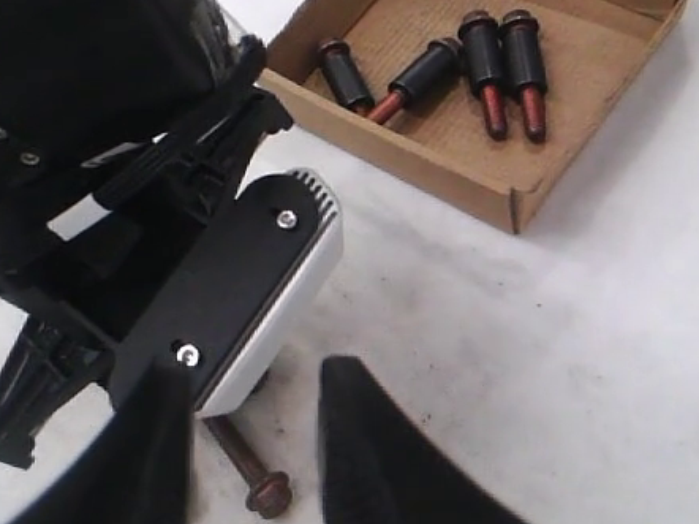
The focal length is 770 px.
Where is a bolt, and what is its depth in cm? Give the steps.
Pixel: (271, 496)
Opposite edges: (235, 426), (279, 515)
Size in the image = sqrt((279 - 235)^2 + (515 - 426)^2) = 99 px
True size ≈ 4.2 cm
Depth = focal length * true size / size in the image = 770 * 4.2 / 99 = 32.7 cm
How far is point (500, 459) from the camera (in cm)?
31.0
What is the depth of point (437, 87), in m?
0.405
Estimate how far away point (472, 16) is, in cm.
40.7
